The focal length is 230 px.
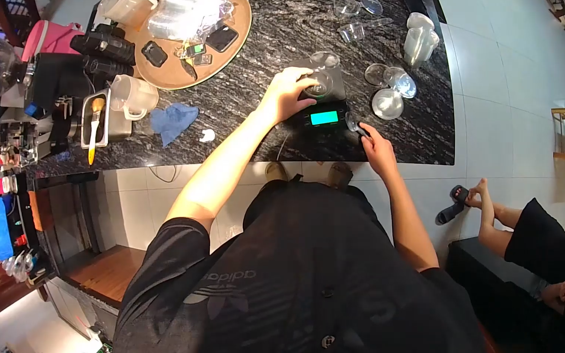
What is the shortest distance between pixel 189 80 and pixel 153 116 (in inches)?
6.65

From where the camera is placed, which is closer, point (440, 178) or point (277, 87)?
point (277, 87)

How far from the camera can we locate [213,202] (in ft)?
1.142

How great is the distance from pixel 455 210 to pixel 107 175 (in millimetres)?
2953

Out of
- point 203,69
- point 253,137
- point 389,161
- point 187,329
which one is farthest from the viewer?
point 203,69

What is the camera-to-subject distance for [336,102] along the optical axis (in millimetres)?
543

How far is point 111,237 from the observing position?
1832 mm

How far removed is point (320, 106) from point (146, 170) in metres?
1.615

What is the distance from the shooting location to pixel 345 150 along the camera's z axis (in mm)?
578

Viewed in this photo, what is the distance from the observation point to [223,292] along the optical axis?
186mm

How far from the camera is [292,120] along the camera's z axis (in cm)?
58.2

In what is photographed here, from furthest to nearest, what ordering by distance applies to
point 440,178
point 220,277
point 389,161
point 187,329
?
point 440,178
point 389,161
point 220,277
point 187,329

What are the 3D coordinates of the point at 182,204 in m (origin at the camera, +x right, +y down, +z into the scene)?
(-0.150, 0.040, 0.317)

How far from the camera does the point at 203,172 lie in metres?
0.354

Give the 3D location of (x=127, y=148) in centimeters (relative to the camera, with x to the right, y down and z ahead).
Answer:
(-54.1, -10.8, 65.9)

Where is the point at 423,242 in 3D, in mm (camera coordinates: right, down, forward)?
(273, 125, 365)

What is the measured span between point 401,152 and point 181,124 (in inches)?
24.30

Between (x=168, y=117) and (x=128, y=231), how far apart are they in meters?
1.734

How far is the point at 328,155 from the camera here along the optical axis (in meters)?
0.582

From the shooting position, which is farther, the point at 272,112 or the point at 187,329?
the point at 272,112

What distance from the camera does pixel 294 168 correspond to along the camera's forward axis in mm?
1445

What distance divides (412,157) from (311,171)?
864mm

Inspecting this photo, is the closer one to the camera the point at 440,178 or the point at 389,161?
the point at 389,161
